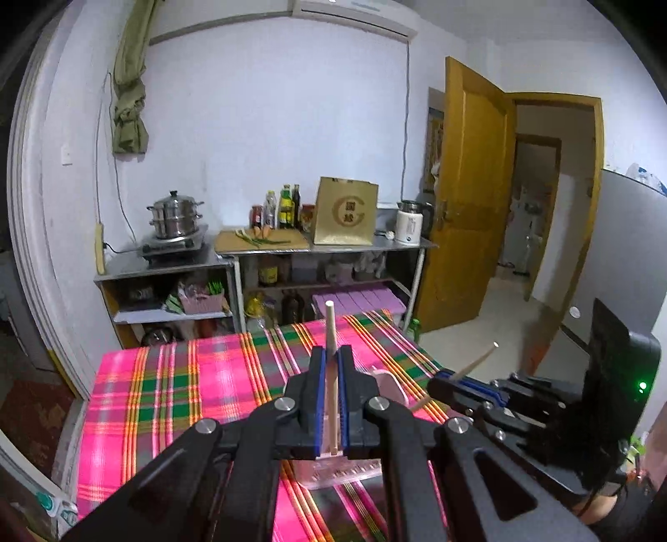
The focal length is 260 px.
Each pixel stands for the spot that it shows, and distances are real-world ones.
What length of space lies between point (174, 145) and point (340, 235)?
108.9cm

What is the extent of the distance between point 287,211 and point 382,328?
1.03 metres

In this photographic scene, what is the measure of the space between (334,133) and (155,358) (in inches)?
57.97

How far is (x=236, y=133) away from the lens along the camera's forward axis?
119.1 centimetres

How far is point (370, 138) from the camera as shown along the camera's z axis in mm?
1432

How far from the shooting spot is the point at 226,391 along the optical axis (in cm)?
43.3

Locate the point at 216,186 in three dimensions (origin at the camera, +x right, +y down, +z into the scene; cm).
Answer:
(-64.7, -57.7, 129.2)

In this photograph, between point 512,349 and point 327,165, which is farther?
point 512,349

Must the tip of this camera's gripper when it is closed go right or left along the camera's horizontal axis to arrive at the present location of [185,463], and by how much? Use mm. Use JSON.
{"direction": "left", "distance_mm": 39}

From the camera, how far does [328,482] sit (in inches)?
11.31

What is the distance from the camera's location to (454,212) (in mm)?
1419

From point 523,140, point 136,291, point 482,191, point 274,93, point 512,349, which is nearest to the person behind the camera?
point 136,291

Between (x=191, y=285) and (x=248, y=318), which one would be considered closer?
(x=191, y=285)

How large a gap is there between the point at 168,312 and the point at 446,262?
1.67 m

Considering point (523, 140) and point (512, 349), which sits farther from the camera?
point (523, 140)

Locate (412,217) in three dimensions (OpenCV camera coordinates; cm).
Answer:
(43.3, -36.1, 125.7)

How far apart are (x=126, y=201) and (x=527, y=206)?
4587mm

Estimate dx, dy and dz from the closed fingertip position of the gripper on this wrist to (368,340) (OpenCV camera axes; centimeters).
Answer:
(9.5, 9.6, 48.3)

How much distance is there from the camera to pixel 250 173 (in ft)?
4.34

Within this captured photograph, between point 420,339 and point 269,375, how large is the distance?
1487 mm

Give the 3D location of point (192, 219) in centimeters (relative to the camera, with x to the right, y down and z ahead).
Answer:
(-67.1, -32.7, 110.0)

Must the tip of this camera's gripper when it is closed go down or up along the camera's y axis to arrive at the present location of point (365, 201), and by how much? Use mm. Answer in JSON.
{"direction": "up", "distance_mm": 434}

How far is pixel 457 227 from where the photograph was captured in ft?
4.86

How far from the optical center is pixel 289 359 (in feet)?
1.76

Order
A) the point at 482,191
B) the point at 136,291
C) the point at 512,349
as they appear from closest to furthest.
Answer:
the point at 136,291 → the point at 482,191 → the point at 512,349

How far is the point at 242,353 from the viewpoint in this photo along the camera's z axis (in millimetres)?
538

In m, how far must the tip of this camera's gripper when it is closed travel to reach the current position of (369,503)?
0.30
